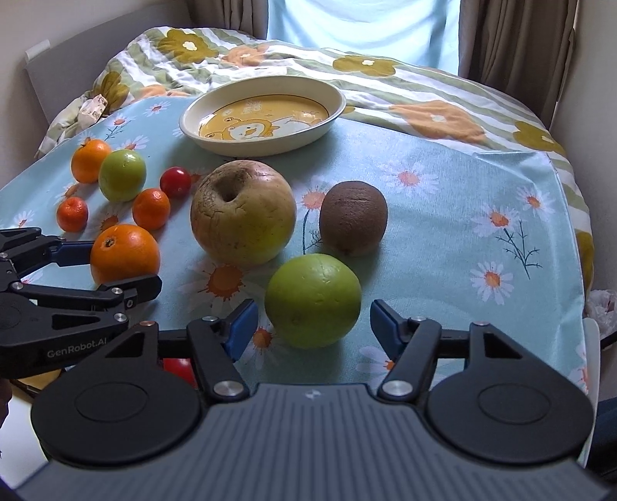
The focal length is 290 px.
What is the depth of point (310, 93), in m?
0.363
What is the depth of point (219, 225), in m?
0.162
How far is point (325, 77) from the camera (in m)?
0.908
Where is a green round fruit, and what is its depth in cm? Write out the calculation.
Pixel: (313, 296)
Edges: (265, 300), (361, 300)
Apparent size = 361 - 265 = 96 px
True size ≈ 4.4 cm
Distance from the camera = focal length * true size / apparent size = 290 * 4.4 / 96 = 13.3 cm
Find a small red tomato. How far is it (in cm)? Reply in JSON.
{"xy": [176, 181], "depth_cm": 24.0}
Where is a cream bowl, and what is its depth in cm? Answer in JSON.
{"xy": [318, 91], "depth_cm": 35.2}
